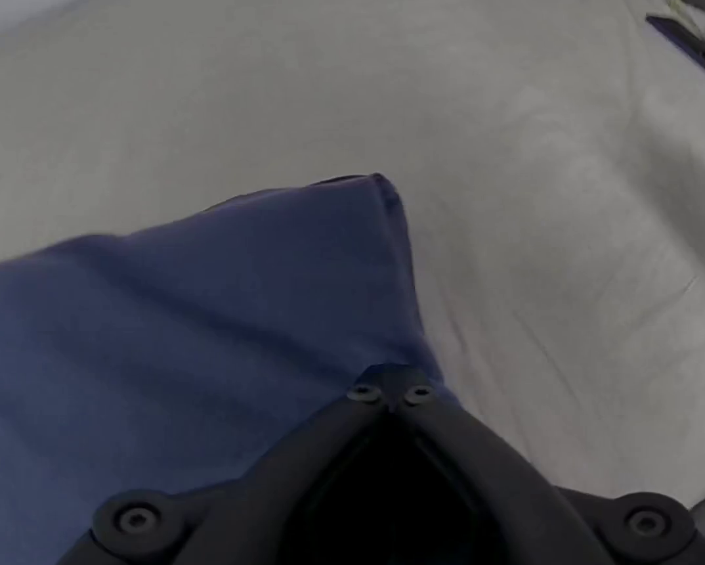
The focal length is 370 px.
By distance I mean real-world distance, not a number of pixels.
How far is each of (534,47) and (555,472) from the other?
1.057 feet

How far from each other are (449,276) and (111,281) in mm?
147

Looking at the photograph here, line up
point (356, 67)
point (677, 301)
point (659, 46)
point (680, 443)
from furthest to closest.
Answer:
1. point (659, 46)
2. point (356, 67)
3. point (677, 301)
4. point (680, 443)

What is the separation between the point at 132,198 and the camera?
0.188 meters

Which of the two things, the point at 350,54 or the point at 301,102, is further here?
the point at 350,54

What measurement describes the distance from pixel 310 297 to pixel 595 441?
122mm

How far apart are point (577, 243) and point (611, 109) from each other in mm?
144

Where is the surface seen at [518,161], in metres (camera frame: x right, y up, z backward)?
(0.094, 0.067, -0.189)

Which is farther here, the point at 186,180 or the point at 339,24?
the point at 339,24

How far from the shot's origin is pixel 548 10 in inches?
11.57

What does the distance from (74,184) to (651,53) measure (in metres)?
0.537

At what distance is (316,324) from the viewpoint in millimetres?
133

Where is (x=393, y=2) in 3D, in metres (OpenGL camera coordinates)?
(0.036, 0.283, -0.303)

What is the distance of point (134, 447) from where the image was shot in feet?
0.411

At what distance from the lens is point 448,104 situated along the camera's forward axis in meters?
0.217

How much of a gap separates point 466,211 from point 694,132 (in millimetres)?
230

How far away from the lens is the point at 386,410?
0.092m

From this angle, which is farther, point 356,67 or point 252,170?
point 356,67

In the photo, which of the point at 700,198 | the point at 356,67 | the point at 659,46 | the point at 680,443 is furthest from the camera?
the point at 659,46

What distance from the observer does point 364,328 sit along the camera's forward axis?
0.427ft

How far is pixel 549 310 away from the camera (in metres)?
0.145

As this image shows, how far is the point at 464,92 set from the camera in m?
0.222

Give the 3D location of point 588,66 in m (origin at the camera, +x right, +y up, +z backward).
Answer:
(0.205, 0.181, -0.238)
